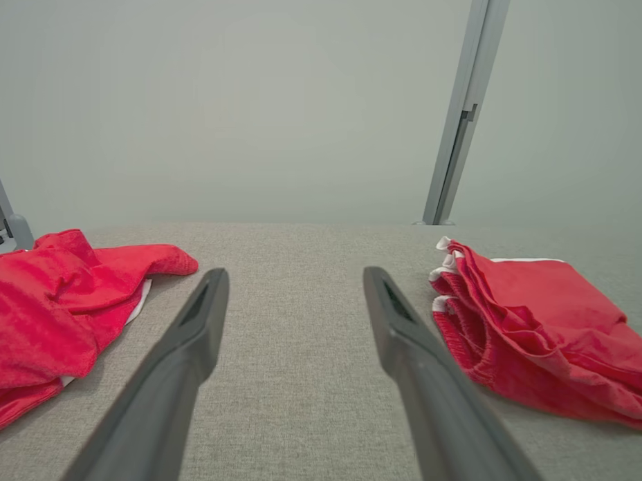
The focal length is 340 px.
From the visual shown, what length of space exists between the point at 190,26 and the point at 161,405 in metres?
0.72

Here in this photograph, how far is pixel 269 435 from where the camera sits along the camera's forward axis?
0.21 m

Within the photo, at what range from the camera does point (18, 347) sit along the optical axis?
0.670 feet

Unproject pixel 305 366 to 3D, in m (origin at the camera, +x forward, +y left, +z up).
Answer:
(0.258, 0.012, -0.098)

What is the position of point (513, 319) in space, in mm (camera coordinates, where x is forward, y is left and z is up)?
(231, -130, -54)

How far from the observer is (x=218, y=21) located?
0.61m

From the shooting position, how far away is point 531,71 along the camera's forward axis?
0.69 metres

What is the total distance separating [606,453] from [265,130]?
681 mm

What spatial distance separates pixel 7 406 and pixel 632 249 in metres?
0.72

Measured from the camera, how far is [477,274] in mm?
283

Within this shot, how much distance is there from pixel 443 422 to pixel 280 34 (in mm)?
702

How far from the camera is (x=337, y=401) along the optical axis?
0.773 ft

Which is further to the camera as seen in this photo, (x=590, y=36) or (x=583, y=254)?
(x=590, y=36)

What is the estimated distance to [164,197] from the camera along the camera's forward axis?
75.3 cm

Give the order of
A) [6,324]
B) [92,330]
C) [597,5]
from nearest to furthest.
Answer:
[6,324]
[92,330]
[597,5]

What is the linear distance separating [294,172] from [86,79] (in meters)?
0.44

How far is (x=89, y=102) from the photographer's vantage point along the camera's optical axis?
2.121 ft

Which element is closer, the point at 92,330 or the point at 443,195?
the point at 92,330

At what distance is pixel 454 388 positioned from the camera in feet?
0.22

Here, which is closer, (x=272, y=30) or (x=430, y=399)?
(x=430, y=399)

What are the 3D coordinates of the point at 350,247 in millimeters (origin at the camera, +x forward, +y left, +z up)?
(431, -36, -10)

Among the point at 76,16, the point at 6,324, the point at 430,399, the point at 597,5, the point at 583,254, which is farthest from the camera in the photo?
the point at 597,5

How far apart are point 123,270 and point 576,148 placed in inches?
35.78
